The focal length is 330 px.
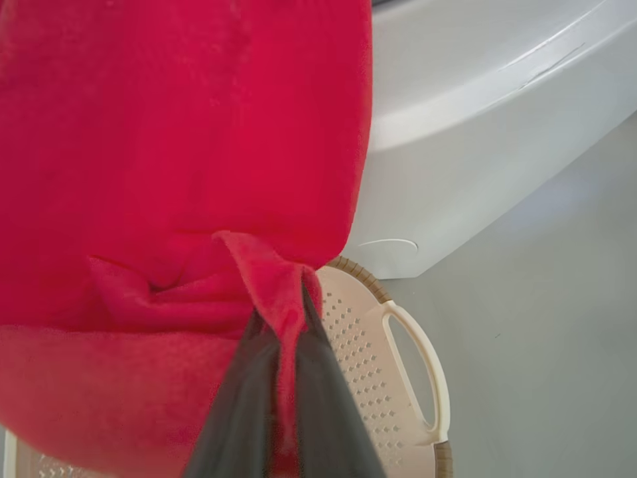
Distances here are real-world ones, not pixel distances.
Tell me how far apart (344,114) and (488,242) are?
49.5 centimetres

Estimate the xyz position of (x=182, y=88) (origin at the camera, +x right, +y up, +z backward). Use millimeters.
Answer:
(-49, 54, -111)

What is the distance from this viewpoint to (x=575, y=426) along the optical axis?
0.43 metres

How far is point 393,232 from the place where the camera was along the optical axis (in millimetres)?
320

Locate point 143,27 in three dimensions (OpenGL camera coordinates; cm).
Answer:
(-5.5, 6.7, -9.4)

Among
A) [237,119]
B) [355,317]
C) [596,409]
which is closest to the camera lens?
[237,119]

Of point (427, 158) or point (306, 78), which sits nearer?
point (306, 78)

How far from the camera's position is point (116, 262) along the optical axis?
0.412ft

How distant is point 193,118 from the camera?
11.9 cm

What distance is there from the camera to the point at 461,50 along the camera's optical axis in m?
0.17

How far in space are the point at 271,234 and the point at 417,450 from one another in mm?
201

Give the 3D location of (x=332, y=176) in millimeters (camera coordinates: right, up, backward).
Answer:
(6, 30, -157)

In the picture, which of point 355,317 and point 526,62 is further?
point 355,317

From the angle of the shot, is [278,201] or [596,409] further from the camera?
[596,409]

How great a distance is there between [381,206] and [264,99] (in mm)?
160

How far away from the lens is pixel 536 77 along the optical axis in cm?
18.0

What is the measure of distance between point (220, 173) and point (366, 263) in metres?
0.27

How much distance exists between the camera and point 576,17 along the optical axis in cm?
16.2

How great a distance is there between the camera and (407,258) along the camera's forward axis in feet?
1.30

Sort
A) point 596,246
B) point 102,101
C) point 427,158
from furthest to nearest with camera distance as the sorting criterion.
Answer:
point 596,246 > point 427,158 > point 102,101

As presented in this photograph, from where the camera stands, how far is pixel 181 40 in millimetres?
103

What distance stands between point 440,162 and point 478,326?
12.36 inches

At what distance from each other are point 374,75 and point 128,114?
12.6 centimetres
